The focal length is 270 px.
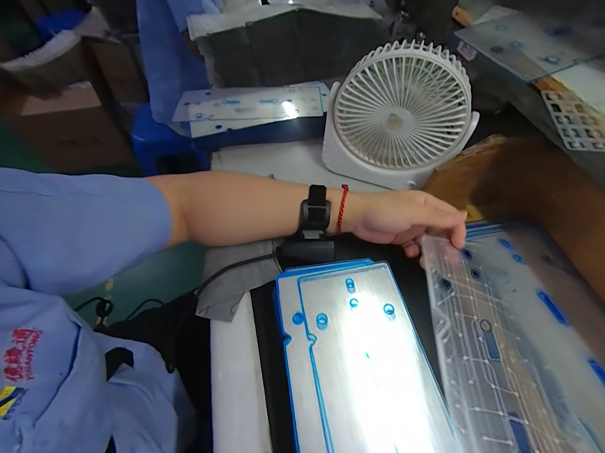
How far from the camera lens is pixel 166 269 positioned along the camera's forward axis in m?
1.19

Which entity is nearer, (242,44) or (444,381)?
(444,381)

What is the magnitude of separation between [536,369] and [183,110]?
62.9 cm

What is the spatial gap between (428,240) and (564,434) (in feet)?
0.60

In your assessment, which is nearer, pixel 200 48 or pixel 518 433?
pixel 518 433

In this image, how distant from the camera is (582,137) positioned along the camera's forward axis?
21.4 centimetres

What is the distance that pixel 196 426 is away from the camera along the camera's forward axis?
17.42 inches

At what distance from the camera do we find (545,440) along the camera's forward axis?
209 millimetres

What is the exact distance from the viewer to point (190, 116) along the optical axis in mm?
502

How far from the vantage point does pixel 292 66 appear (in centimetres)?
65.4

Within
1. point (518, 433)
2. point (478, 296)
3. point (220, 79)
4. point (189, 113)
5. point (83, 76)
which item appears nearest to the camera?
point (518, 433)

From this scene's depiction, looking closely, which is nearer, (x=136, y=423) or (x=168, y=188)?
(x=168, y=188)

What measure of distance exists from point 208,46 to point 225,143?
22.3cm

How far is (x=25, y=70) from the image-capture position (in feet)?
4.04

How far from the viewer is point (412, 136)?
1.217 feet

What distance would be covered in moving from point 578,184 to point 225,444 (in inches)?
19.12

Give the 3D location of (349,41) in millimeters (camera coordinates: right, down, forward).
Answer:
(110, -438, 629)

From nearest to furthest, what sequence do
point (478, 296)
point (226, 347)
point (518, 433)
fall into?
point (518, 433)
point (478, 296)
point (226, 347)

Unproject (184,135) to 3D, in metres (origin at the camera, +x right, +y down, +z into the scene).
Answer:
(-0.466, -0.360, 1.054)

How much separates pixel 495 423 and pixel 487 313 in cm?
9.0

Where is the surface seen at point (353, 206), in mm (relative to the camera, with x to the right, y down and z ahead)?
(63, -25, 332)

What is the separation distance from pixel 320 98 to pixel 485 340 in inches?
19.27

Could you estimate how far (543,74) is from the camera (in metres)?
0.26
